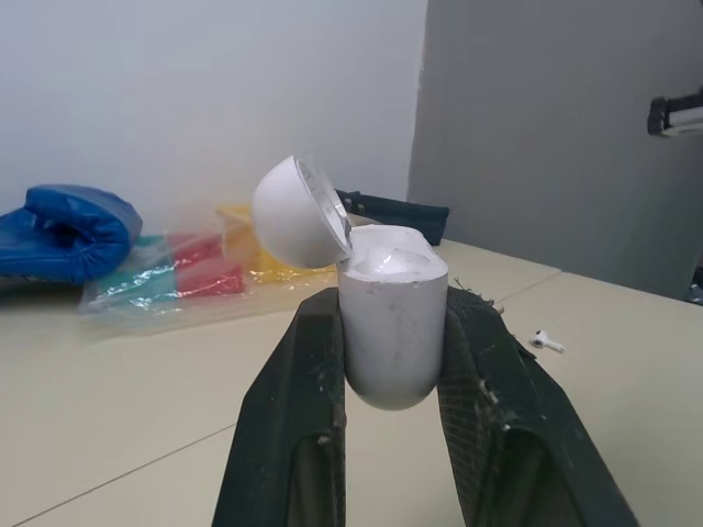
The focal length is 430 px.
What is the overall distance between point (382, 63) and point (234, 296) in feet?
2.010

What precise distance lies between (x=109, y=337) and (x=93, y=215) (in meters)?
0.144

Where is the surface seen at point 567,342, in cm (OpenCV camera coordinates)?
(20.9, 7.5, 41.1)

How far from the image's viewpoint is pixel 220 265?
47.9cm

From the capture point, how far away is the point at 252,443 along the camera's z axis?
2.30 inches

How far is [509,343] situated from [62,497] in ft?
0.797

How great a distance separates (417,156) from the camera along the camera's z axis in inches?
36.78

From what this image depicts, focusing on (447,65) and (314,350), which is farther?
(447,65)

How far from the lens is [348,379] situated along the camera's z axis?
3.31 inches

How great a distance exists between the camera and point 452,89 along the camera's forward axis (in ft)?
2.790

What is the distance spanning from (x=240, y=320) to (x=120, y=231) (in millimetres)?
165

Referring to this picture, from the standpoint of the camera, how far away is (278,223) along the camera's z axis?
7.4 cm

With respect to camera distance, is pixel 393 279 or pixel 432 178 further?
pixel 432 178

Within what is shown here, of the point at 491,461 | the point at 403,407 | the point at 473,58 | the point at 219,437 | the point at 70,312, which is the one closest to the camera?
the point at 491,461

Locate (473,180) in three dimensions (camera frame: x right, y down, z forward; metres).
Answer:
(0.247, -0.169, 0.862)

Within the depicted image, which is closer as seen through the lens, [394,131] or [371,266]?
[371,266]

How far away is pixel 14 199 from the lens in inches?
19.52

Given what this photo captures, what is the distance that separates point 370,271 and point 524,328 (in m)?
0.404

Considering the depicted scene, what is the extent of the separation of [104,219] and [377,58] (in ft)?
2.009

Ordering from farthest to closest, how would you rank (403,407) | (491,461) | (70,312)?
(70,312), (403,407), (491,461)

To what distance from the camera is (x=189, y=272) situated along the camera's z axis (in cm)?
45.3

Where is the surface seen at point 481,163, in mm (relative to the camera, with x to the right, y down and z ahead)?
(257, -200, 844)

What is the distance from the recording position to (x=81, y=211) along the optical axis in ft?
1.393
